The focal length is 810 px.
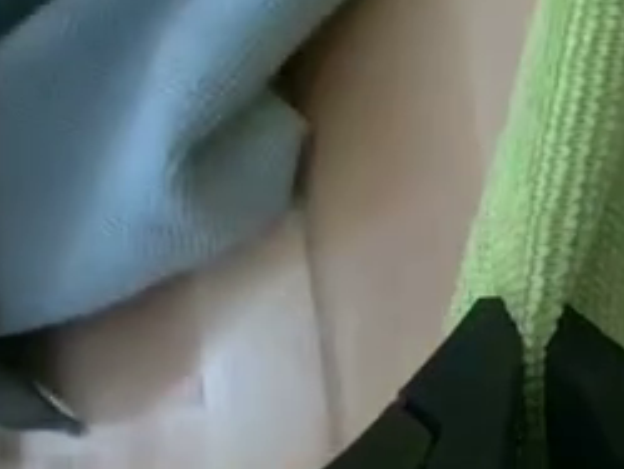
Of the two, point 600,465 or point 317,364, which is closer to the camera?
point 600,465

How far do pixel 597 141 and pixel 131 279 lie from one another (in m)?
0.134

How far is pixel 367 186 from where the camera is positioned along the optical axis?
191mm

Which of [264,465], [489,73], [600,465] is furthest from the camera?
[264,465]

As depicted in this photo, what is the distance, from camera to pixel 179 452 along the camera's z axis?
0.223m

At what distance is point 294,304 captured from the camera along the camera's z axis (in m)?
0.202

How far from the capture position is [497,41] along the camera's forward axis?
0.567 ft

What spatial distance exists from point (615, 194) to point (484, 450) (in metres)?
0.057

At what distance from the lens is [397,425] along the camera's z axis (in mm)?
71

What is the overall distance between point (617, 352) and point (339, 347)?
0.113m

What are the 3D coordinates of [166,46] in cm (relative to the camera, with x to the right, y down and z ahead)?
(-3.2, -4.3, 19.2)

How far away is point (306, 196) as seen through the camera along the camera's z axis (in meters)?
0.202

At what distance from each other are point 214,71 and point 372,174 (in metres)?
0.042

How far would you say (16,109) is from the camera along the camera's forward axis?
0.205m

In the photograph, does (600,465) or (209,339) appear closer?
(600,465)

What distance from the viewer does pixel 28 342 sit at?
26.3 centimetres

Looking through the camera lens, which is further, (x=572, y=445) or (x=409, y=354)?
(x=409, y=354)

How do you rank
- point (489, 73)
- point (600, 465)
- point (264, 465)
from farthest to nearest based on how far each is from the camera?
point (264, 465), point (489, 73), point (600, 465)

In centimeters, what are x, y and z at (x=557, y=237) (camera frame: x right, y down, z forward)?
(3.1, 0.0, 10.0)

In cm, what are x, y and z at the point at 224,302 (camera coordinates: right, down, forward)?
(-2.1, 1.7, 21.7)

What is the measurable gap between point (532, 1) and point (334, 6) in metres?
0.047

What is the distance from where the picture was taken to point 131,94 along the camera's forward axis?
198 millimetres
